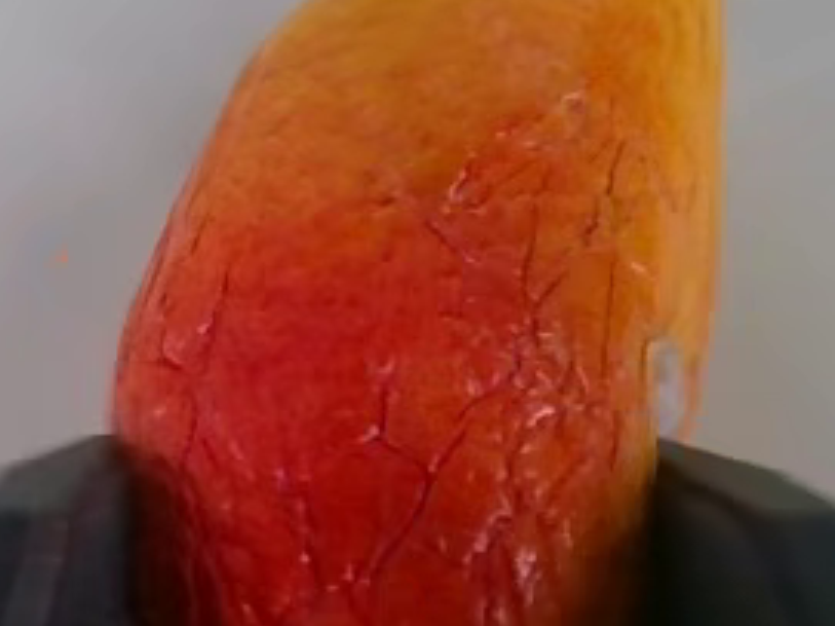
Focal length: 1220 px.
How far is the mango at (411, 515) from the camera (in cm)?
8.2
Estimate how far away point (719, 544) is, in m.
0.08
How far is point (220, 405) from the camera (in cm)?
8.5
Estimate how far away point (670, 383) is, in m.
0.09
